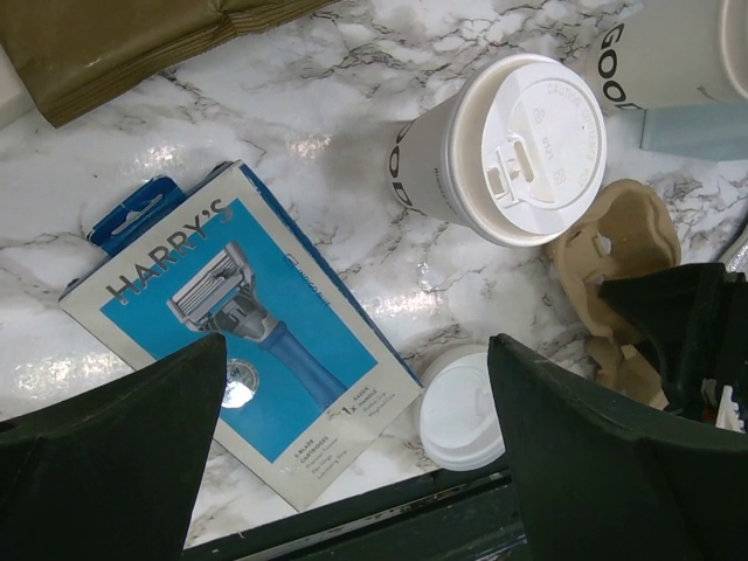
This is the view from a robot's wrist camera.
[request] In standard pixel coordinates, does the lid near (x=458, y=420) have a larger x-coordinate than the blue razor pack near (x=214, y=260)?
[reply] Yes
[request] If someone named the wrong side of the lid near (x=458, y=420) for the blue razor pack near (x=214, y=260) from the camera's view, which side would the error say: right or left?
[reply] Right
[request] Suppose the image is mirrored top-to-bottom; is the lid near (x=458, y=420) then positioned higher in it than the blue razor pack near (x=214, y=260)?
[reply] Yes
